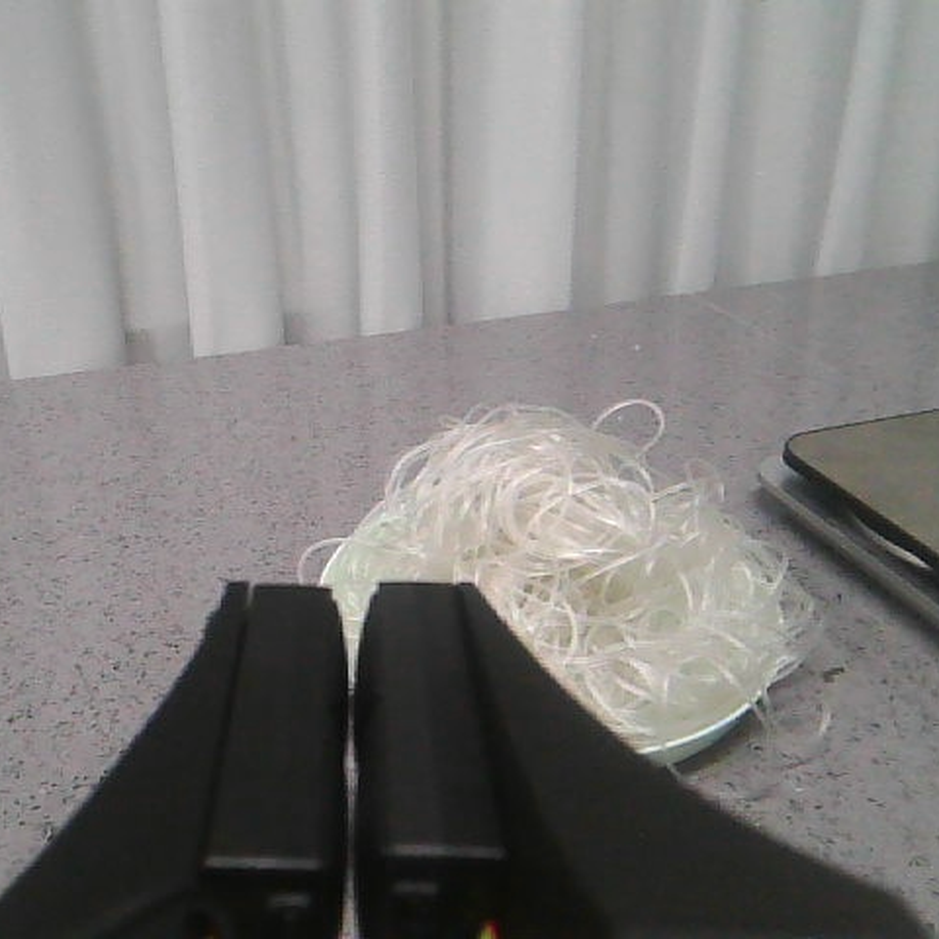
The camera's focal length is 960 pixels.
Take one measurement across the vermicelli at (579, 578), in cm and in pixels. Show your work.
Real span ≈ 19.4 cm
Edge pixels: (361, 521), (809, 639)
Apparent span = √((809 − 361)² + (639 − 521)²) = 463 px
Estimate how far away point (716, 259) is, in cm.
79.8
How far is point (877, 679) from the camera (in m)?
0.366
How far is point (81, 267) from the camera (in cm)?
69.4
